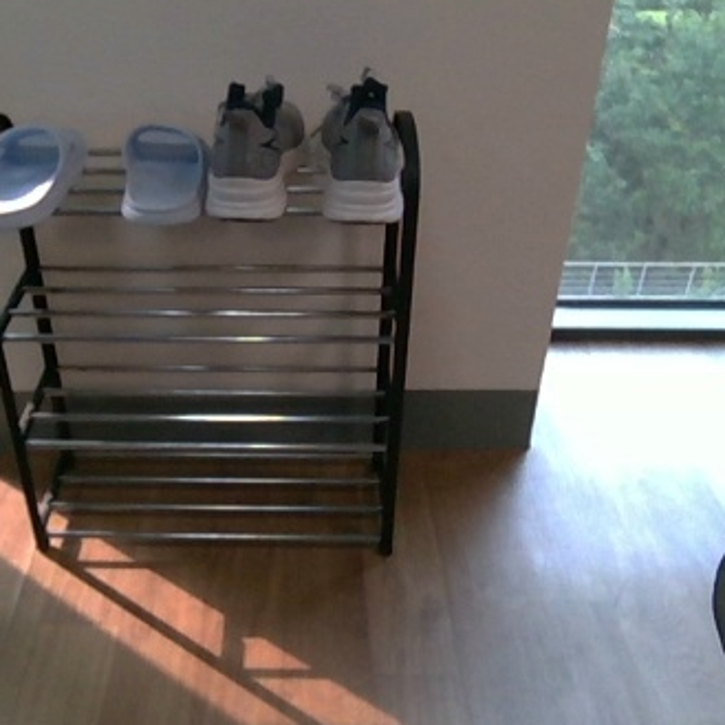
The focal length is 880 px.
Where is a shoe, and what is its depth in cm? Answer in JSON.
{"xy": [258, 148], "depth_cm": 92.1}
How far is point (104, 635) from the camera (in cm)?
104.6
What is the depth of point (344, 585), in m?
1.113
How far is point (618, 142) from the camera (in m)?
1.542
